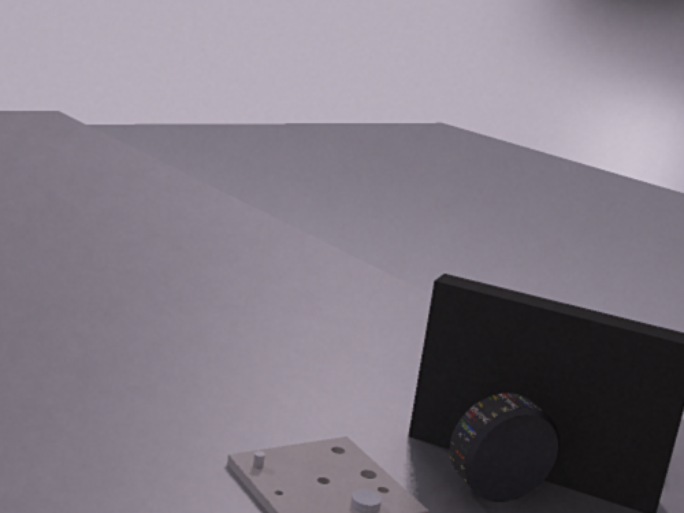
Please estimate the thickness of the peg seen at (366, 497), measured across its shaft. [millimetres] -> 23
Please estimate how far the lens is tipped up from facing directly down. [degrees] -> 73
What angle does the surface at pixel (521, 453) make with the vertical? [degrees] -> 0
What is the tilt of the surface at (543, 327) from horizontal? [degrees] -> 90
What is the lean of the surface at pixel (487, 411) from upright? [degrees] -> 56
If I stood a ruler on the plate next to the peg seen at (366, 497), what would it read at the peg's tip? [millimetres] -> 8
